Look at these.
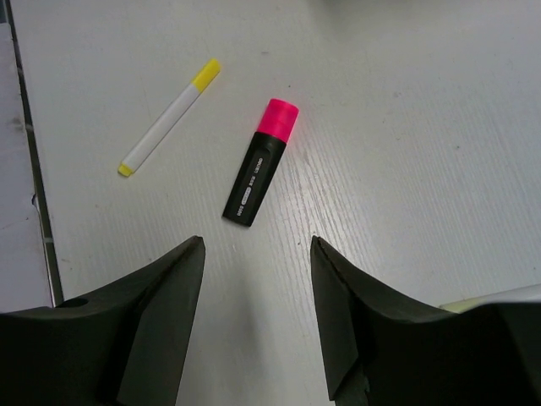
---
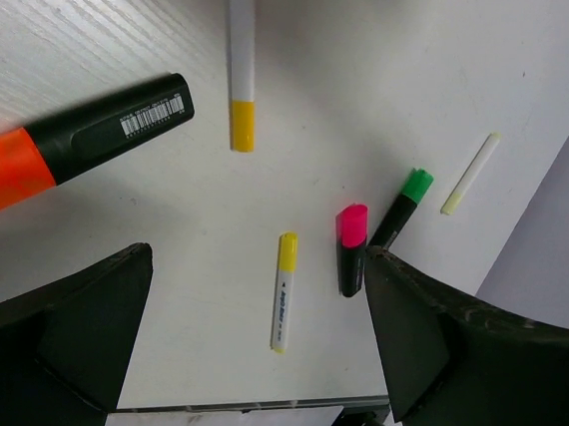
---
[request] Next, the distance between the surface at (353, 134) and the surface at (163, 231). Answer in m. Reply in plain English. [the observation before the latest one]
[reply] I get 0.177 m.
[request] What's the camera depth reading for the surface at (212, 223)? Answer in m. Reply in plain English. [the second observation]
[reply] Roughly 0.248 m from the viewpoint.
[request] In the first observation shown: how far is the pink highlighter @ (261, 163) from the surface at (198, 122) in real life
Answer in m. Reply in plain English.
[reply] About 0.068 m, straight-line.
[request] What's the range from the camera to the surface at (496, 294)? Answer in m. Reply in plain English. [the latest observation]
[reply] The depth is 0.814 m.
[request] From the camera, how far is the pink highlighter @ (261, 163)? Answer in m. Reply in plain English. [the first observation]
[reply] Depth: 0.259 m.
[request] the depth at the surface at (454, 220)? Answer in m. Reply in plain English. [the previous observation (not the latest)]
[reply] The camera is 0.276 m from the surface at (454, 220).
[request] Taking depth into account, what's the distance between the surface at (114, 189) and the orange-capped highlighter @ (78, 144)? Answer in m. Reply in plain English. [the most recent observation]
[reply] Close to 0.038 m.
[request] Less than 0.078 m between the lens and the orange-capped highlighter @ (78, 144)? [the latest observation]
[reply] No.
